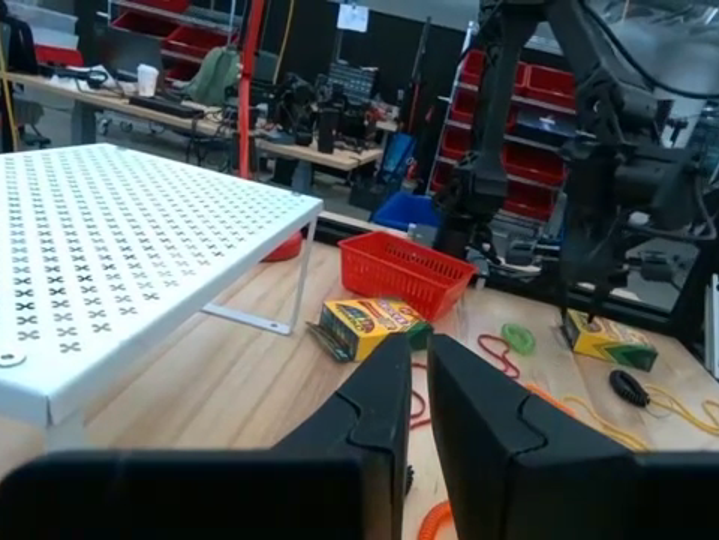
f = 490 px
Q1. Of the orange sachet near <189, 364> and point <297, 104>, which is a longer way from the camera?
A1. Not found.

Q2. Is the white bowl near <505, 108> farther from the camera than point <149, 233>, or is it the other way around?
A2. Not visible.

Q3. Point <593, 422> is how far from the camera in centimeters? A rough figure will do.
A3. 45

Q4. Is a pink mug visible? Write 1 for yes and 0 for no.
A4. 0

